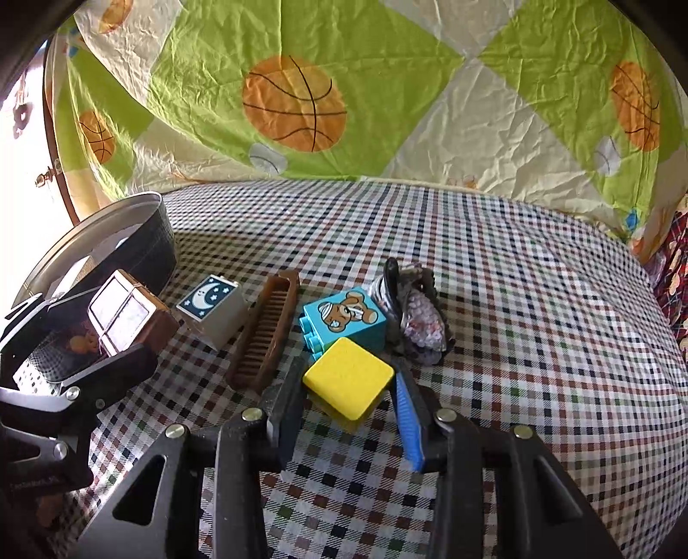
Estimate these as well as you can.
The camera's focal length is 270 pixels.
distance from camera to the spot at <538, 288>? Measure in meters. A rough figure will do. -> Depth: 0.20 meters.
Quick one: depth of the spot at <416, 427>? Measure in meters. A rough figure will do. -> About 0.07 meters from the camera.
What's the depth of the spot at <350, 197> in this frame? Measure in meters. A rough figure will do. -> Estimated at 0.33 meters.
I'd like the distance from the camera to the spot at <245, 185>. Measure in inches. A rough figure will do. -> Roughly 15 inches from the viewpoint.
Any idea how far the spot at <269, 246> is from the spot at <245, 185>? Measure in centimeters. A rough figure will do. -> 21 centimeters or so.
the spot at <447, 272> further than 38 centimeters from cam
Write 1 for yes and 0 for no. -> 0
